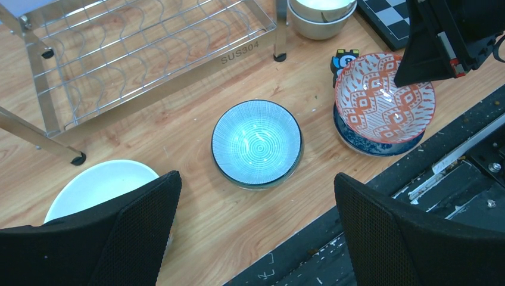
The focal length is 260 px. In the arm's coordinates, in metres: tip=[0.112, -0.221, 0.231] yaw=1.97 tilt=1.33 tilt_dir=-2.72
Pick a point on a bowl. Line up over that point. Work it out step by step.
Bowl: pixel (386, 111)
Going straight down, the gripper lands at: (266, 230)
Error right in the image: about 0.157 m
Error up in the image: about 0.141 m
Image right, in the arm's axes = (cos(yaw), sin(yaw)) = (cos(1.97), sin(1.97)) = (-0.389, 0.921)
Image up, in the arm's axes = (-sin(yaw), cos(yaw)) = (-0.921, -0.389)
Move = error right * image right + error up * image up = 0.157 * (-0.389, 0.921) + 0.141 * (-0.921, -0.389) = (-0.191, 0.090) m
Goal = tip + move = (0.112, -0.221) + (-0.191, 0.090) = (-0.079, -0.131) m
Distance to move = sqrt((-0.191)^2 + 0.090^2) = 0.211 m
Already lined up (within 0.02 m)? 0.211 >= 0.02, so no
